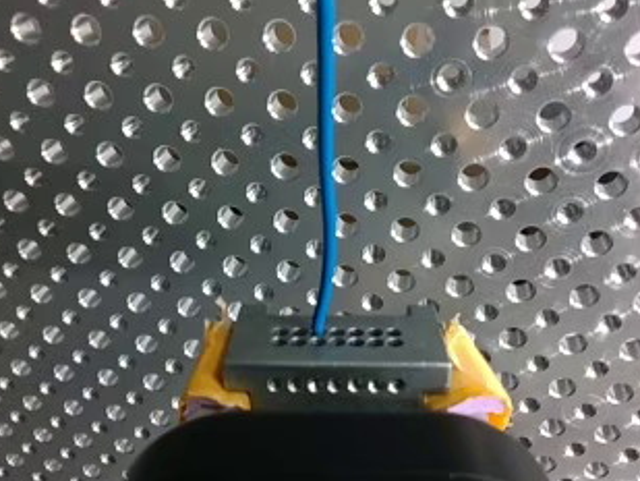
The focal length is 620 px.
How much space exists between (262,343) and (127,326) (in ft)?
0.489

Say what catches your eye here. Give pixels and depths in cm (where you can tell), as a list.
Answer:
- dark connector (338,355): 11.5 cm
- blue cable (326,166)

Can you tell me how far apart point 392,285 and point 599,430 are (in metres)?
0.101

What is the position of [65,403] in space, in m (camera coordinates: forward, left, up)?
(0.278, 0.113, -0.072)

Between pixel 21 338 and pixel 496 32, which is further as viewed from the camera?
pixel 21 338

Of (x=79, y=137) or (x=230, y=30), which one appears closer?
(x=230, y=30)

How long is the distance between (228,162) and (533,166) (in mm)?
98

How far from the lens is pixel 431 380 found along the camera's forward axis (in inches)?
4.46

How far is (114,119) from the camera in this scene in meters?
0.207

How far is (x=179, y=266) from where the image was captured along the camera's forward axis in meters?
0.231

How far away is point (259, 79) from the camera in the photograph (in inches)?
7.55

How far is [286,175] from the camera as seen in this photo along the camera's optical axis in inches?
8.17

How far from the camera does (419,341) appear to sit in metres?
0.117

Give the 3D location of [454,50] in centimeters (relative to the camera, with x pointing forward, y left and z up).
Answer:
(17.8, -3.8, 5.4)

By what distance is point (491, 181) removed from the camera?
0.637 ft

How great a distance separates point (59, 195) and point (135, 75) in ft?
0.187

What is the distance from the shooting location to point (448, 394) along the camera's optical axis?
0.375ft
